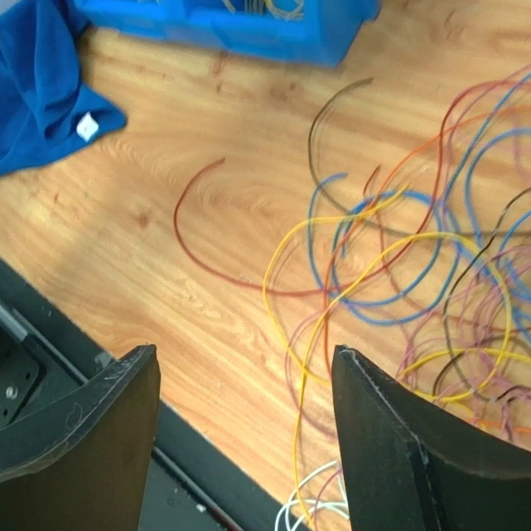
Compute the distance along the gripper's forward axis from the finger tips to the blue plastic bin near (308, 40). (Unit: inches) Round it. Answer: 12 inches.
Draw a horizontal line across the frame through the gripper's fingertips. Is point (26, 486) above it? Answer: No.
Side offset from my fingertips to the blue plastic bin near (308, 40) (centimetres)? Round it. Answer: Right by 5 centimetres.
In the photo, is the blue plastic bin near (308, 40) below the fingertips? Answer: No.
